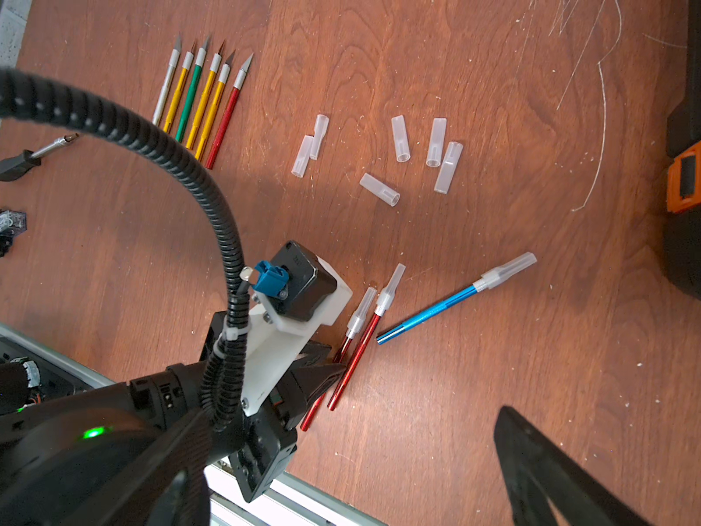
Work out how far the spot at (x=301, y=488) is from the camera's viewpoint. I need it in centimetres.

28.2 cm.

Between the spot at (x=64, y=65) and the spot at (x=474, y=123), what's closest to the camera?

The spot at (x=474, y=123).

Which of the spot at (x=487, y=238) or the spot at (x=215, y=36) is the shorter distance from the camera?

The spot at (x=487, y=238).

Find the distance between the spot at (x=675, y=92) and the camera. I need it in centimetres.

21.6 cm.

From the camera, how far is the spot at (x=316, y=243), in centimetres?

29.8 cm.

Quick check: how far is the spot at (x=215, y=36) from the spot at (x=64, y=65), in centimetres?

29.4 cm.

